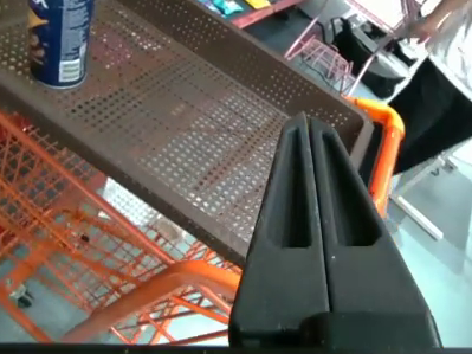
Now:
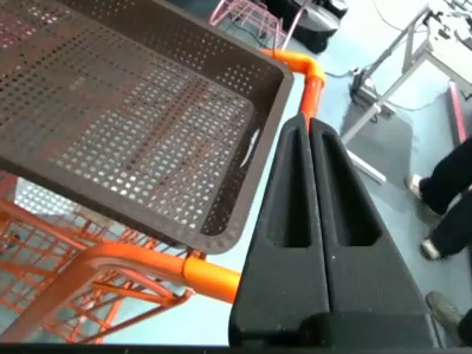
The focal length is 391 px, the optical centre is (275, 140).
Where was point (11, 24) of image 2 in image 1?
[128, 50]
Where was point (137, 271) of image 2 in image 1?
[213, 288]
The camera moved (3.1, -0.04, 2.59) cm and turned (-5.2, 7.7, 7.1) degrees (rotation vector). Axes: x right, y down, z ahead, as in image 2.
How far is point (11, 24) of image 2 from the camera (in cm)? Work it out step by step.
Same point in image 1: (128, 50)
Lens distortion: small
Without the rotation = (128, 50) rotated by (5.2, -7.7, -7.1) degrees = (46, 29)
Parallax in x = 46 - 11 = 35 px
Pixels from centre = 46 - 275 = -229 px
Depth = (focal length · move right - pixels from centre · move ahead) / parallax = (391 · 3.1 - (-229) · 2.59) / 35 = (1212.1 - (-593.11)) / 35 = 1805.21 / 35 = 51.6 cm
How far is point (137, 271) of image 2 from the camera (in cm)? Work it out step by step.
Same point in image 1: (213, 288)
Lens distortion: small
Without the rotation = (213, 288) rotated by (5.2, -7.7, -7.1) degrees = (177, 262)
Parallax in x = 177 - 137 = 40 px
Pixels from centre = 177 - 275 = -98 px
Depth = (focal length · move right - pixels from centre · move ahead) / parallax = (391 · 3.1 - (-98) · 2.59) / 40 = (1212.1 - (-253.82)) / 40 = 1465.92 / 40 = 36.6 cm
